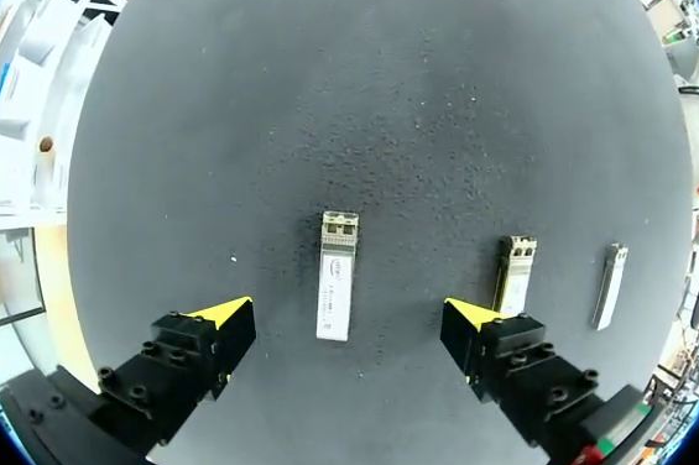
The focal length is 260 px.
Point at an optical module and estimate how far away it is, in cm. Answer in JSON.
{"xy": [335, 277], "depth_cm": 10.5}
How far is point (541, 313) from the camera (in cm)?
10.5
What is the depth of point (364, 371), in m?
0.111
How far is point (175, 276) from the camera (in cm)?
11.8
